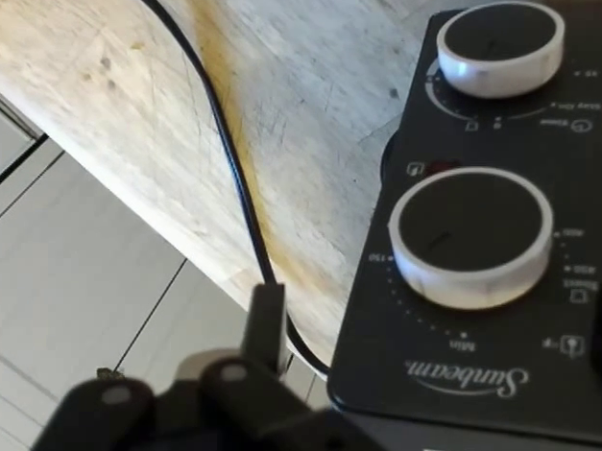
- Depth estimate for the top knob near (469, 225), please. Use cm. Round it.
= 19
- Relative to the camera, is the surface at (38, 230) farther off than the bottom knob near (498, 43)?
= Yes.
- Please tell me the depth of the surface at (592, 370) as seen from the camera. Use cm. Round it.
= 17
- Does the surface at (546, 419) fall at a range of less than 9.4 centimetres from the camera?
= No.
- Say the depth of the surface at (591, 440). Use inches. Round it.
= 6
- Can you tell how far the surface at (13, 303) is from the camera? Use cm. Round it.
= 133
